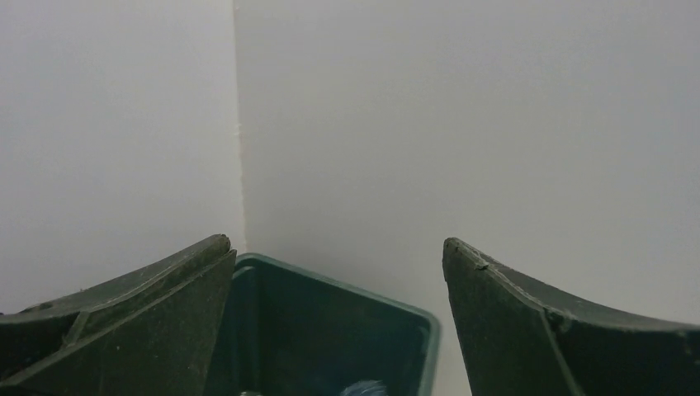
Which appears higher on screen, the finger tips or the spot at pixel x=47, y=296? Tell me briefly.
The finger tips are higher in the picture.

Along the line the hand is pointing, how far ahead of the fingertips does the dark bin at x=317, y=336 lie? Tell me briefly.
Roughly 3.0 inches.

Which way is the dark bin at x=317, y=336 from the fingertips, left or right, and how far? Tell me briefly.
1.4 inches to the left, roughly.

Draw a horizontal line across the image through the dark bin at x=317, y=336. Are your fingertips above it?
Yes.

